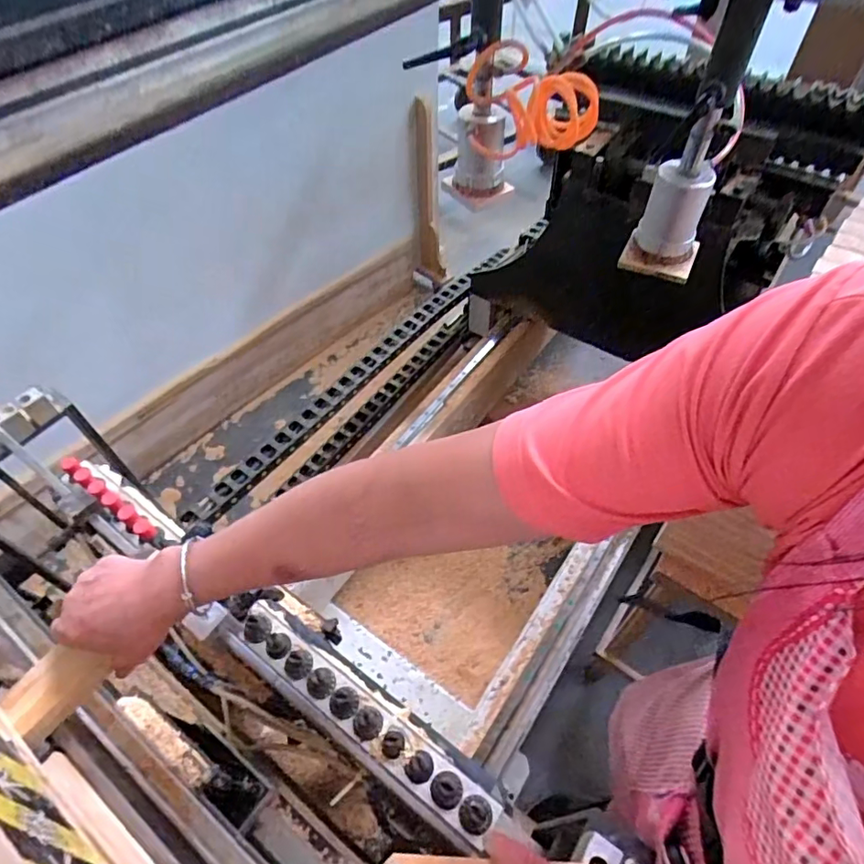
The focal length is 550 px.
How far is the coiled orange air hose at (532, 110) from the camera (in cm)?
77.6
